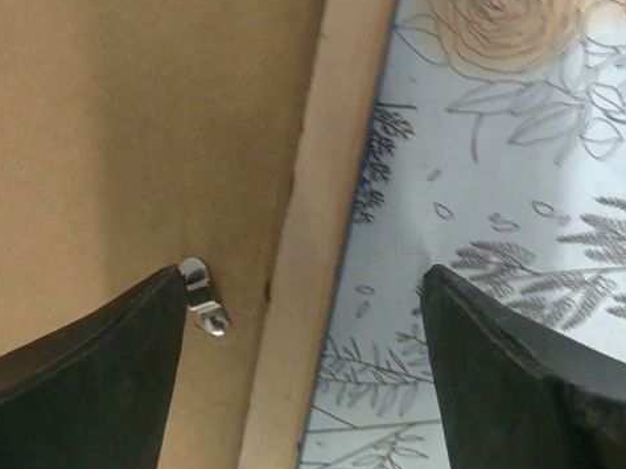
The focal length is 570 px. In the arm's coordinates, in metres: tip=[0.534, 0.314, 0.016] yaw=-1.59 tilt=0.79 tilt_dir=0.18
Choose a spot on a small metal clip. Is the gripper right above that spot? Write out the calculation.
Small metal clip: pixel (202, 300)
Going straight down, the gripper lands at: (304, 276)
Error right in the picture ≈ -0.030 m
Error up in the picture ≈ -0.010 m
Picture right, in the arm's axes = (cos(yaw), sin(yaw)) = (cos(-1.59), sin(-1.59)) = (-0.019, -1.000)
Picture up, in the arm's axes = (-sin(yaw), cos(yaw)) = (1.000, -0.019)
Move = error right * picture right + error up * picture up = -0.030 * (-0.019, -1.000) + (-0.010) * (1.000, -0.019) = (-0.009, 0.030) m
New position = tip + move = (0.534, 0.314) + (-0.009, 0.030) = (0.525, 0.344) m
Length of the move = sqrt((-0.009)^2 + 0.030^2) = 0.031 m
Lined up (within 0.02 m)? 0.031 >= 0.02, so no
